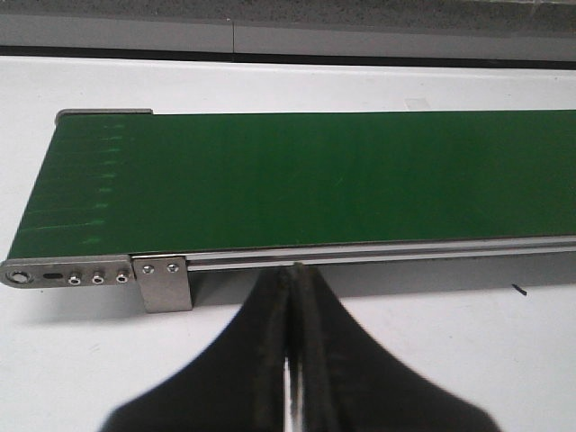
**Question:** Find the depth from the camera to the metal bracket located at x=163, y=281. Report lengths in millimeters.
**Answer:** It's roughly 305 millimeters from the lens.

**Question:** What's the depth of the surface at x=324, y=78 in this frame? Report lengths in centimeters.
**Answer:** 57.5 centimeters from the camera.

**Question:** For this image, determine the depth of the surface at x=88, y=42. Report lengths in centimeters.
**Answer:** It's roughly 55.9 centimeters from the lens.

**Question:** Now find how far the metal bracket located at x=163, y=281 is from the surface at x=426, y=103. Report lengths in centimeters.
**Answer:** I'd say 40.1 centimeters.

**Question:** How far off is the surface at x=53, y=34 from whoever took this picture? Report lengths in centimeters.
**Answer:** It's roughly 54.8 centimeters from the lens.

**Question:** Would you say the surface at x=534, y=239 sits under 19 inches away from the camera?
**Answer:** Yes.

